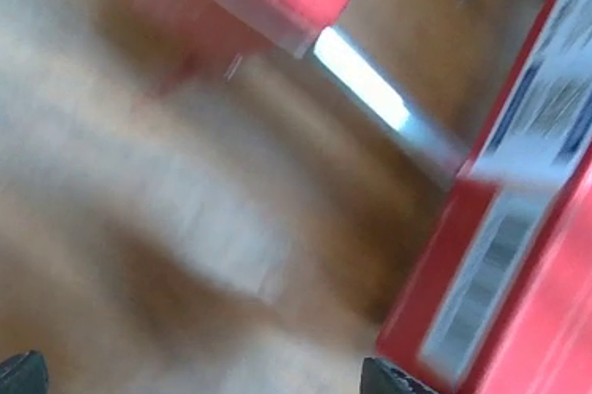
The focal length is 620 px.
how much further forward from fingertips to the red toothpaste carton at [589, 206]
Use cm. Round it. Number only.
1
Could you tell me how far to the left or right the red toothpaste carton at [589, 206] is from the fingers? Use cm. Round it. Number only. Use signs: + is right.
+8
